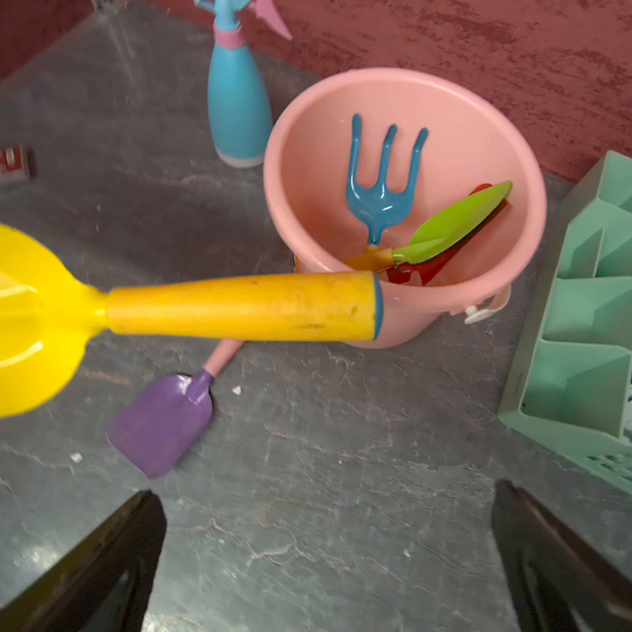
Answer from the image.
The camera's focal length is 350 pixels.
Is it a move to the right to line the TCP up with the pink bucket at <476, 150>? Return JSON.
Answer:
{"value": true}
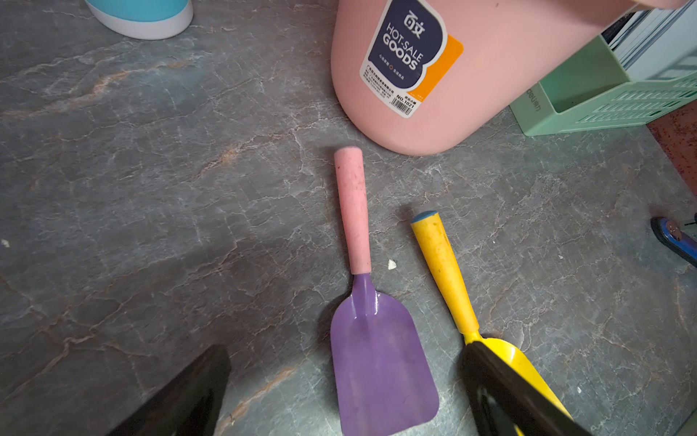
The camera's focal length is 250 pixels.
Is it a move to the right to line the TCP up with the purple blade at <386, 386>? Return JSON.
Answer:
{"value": true}
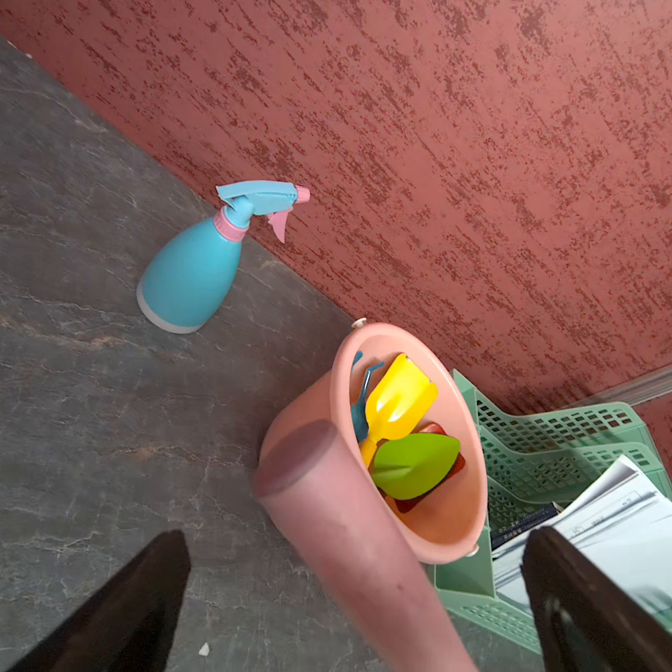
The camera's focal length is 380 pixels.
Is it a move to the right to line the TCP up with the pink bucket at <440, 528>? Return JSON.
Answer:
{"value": true}
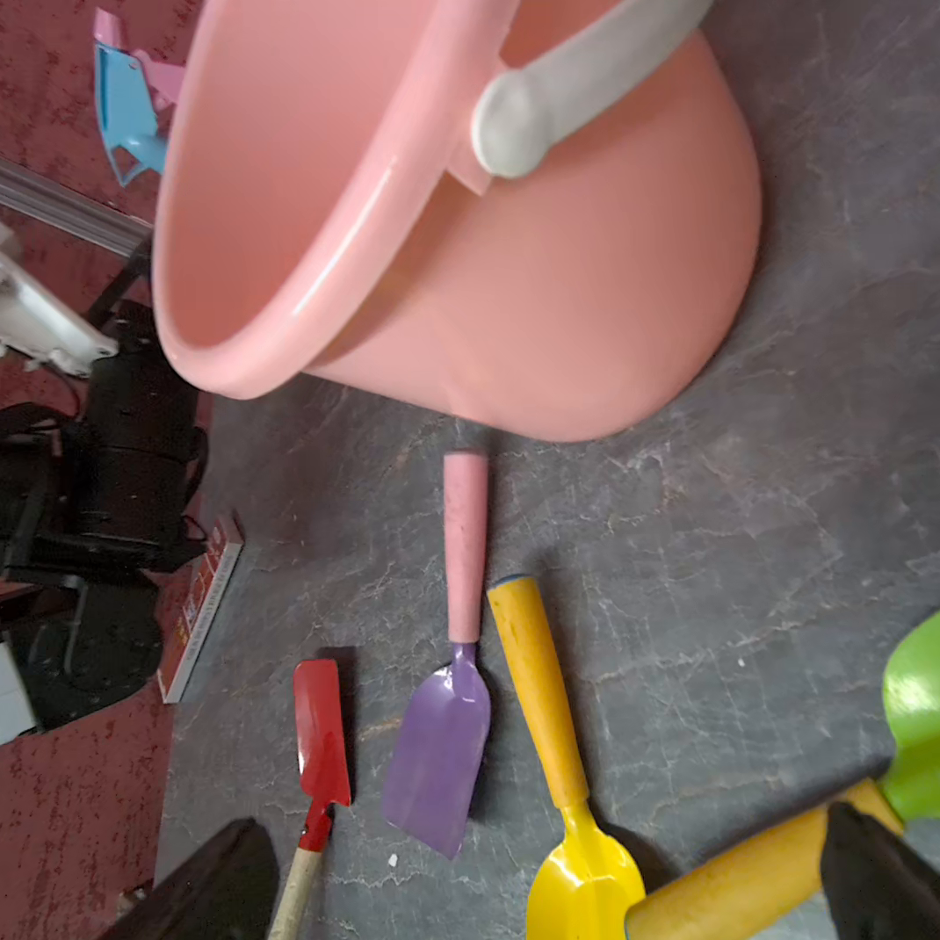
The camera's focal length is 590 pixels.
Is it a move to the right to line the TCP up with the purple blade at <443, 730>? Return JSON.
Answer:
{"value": false}
